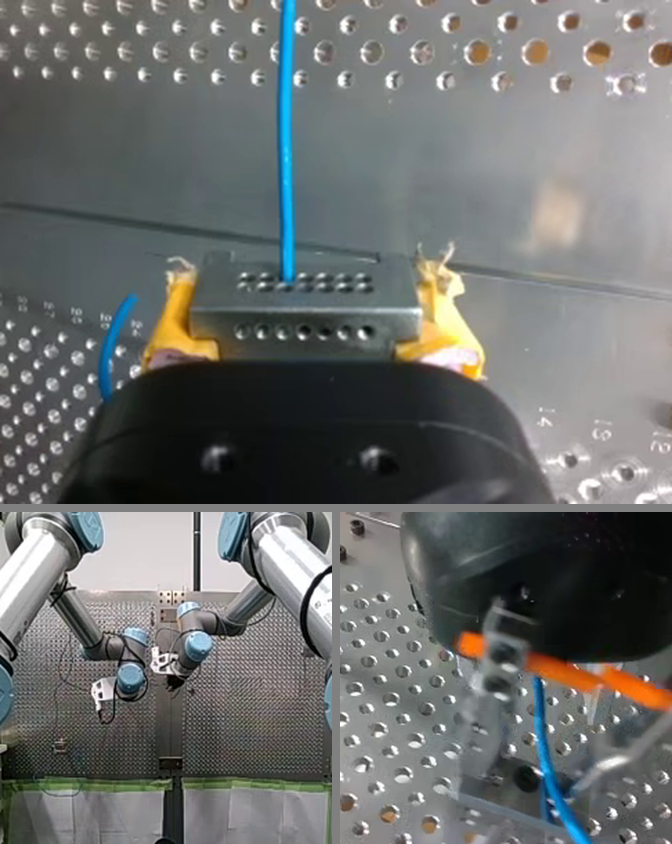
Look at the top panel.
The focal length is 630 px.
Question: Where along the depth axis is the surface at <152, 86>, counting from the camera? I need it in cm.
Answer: 28.8 cm

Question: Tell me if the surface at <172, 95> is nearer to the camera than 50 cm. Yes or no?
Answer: yes

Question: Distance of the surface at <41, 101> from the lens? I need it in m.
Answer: 0.315 m

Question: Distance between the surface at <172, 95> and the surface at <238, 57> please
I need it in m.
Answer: 0.037 m

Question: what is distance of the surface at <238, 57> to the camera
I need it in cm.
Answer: 27.2 cm

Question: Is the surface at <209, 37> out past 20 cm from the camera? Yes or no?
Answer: yes

